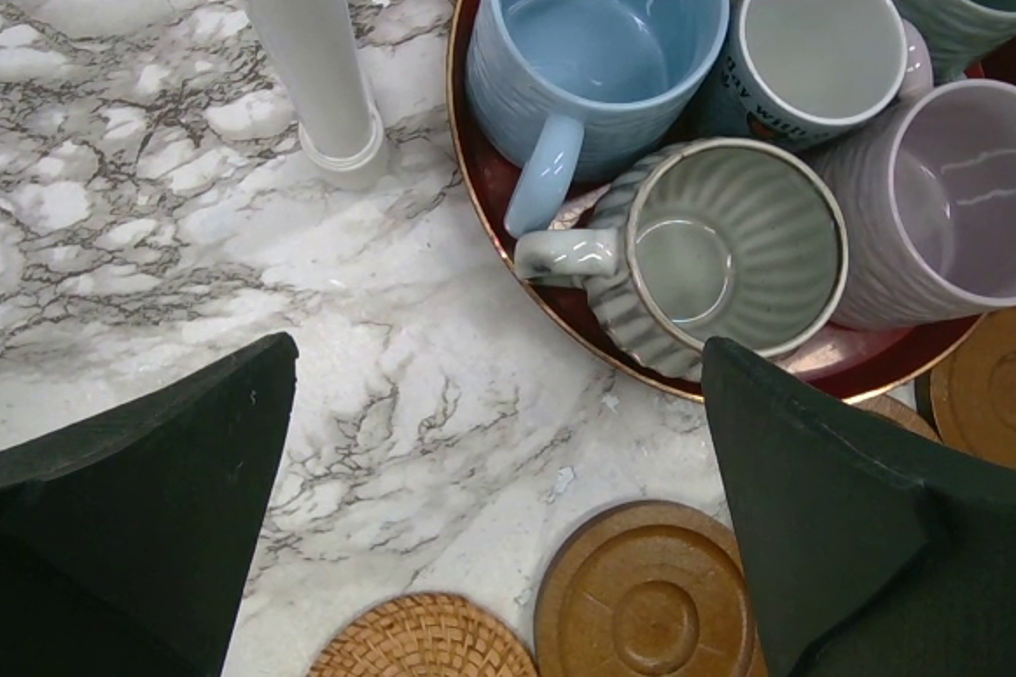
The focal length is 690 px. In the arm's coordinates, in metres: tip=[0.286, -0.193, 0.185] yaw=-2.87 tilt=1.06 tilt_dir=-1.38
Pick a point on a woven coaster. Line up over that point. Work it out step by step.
Woven coaster: pixel (436, 634)
Where the gripper would land: (463, 371)
Gap right in the image ~ -0.011 m
Gap up in the image ~ -0.112 m
Image right, in the arm's axes = (cos(yaw), sin(yaw)) = (cos(-2.87), sin(-2.87)) = (-0.963, -0.268)
Image up, in the arm's axes = (-sin(yaw), cos(yaw)) = (0.268, -0.963)
Move = gap right * image right + gap up * image up = -0.011 * (-0.963, -0.268) + (-0.112) * (0.268, -0.963) = (-0.019, 0.111) m
Goal = tip + move = (0.286, -0.193) + (-0.019, 0.111) = (0.267, -0.082) m
Distance to move = sqrt((-0.019)**2 + 0.111**2) = 0.113 m
Lined up already (within 0.02 m)? 0.113 >= 0.02, so no
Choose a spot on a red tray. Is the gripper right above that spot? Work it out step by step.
Red tray: pixel (847, 362)
Where the gripper would land: (463, 371)
Gap right in the image ~ 0.186 m
Gap up in the image ~ 0.004 m
Image right, in the arm's axes = (cos(yaw), sin(yaw)) = (cos(-2.87), sin(-2.87)) = (-0.963, -0.268)
Image up, in the arm's axes = (-sin(yaw), cos(yaw)) = (0.268, -0.963)
Move = gap right * image right + gap up * image up = 0.186 * (-0.963, -0.268) + 0.004 * (0.268, -0.963) = (-0.178, -0.054) m
Goal = tip + move = (0.286, -0.193) + (-0.178, -0.054) = (0.108, -0.247) m
Distance to move = sqrt((-0.178)**2 + (-0.054)**2) = 0.186 m
Lined up (within 0.02 m)? 0.186 >= 0.02, so no
